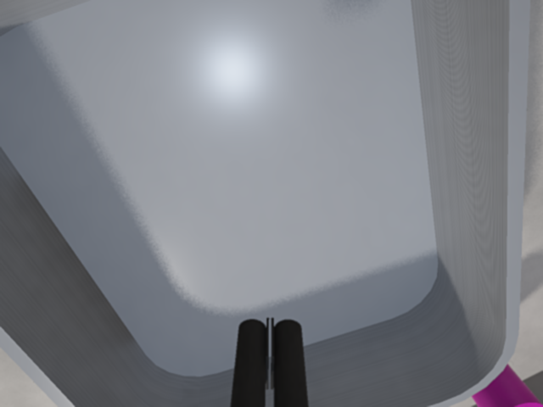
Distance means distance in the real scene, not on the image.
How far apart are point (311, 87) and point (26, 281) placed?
0.584 ft

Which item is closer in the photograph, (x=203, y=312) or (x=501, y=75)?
(x=501, y=75)

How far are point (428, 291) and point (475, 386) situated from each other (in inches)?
2.83

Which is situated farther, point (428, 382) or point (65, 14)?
point (428, 382)

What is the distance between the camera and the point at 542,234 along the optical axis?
260mm

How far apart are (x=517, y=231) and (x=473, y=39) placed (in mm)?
88

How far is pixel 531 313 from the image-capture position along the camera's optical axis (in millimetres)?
297

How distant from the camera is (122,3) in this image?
0.166 metres

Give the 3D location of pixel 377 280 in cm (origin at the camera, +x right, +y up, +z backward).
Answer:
(7.8, -5.6, -25.8)

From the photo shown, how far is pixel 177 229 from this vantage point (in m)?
0.221

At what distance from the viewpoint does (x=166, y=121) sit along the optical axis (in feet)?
0.629

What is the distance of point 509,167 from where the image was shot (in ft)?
0.482

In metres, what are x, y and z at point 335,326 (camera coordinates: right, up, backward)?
(0.050, -0.096, -0.274)

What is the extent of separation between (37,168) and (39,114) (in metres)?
0.031

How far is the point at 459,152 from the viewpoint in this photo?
180 millimetres

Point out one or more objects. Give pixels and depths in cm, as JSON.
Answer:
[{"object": "bin", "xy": [261, 194], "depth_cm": 21.7}]

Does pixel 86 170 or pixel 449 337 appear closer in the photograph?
pixel 86 170

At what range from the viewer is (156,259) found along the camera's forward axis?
0.229m
